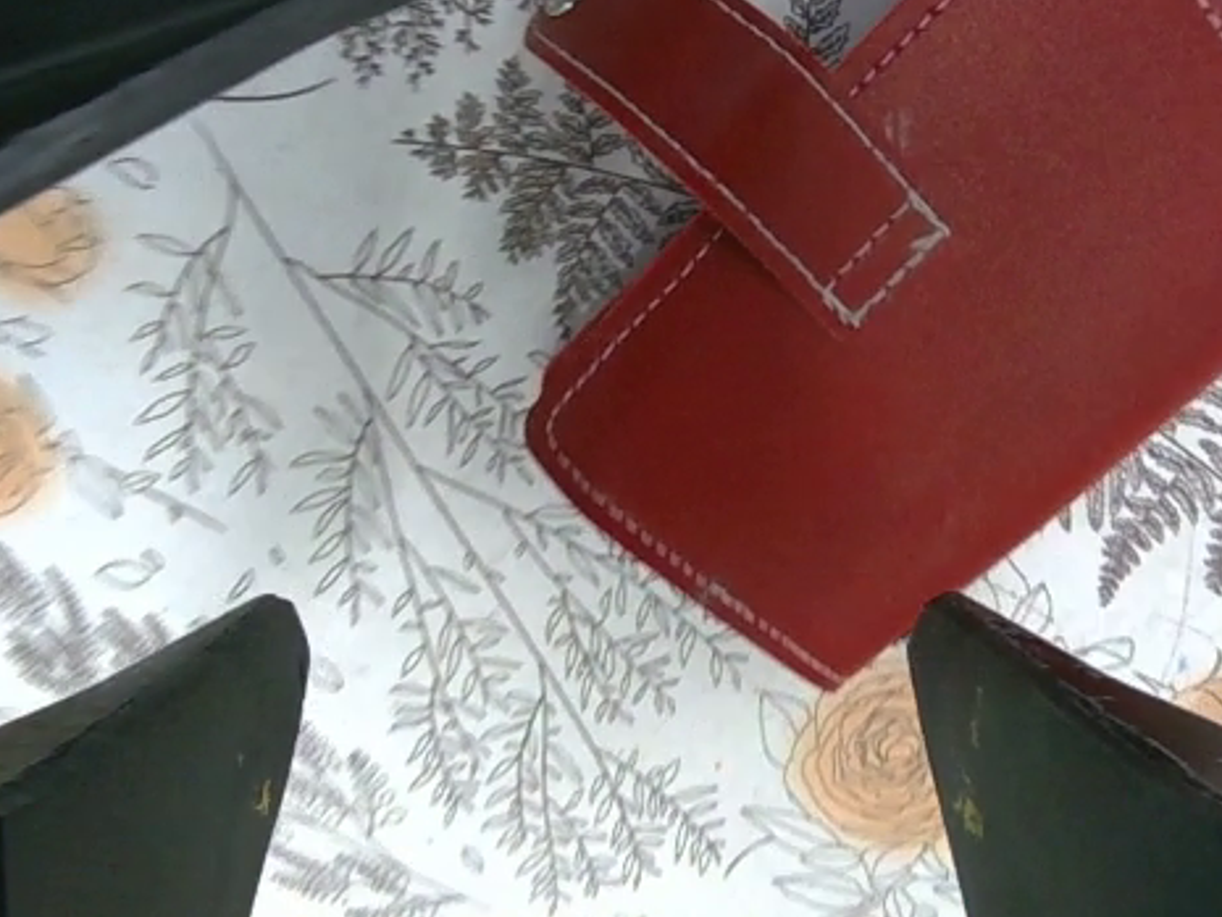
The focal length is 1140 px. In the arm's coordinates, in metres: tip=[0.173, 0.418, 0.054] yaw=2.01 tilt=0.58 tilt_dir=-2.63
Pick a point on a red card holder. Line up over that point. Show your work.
Red card holder: at (960, 285)
Spot straight below the gripper: (623, 506)
Error right in the image ≈ 0.047 m
Error up in the image ≈ 0.041 m
Image right, in the arm's axes = (cos(yaw), sin(yaw)) = (cos(2.01), sin(2.01)) = (-0.425, 0.905)
Image up, in the arm's axes = (-sin(yaw), cos(yaw)) = (-0.905, -0.425)
Move = error right × image right + error up × image up = 0.047 × (-0.425, 0.905) + 0.041 × (-0.905, -0.425) = (-0.057, 0.025) m
Goal = tip + move = (0.173, 0.418) + (-0.057, 0.025) = (0.116, 0.443) m
Distance to move = √((-0.057)² + 0.025²) = 0.062 m
Already lined up (within 0.02 m)? 0.062 ≥ 0.02, so no
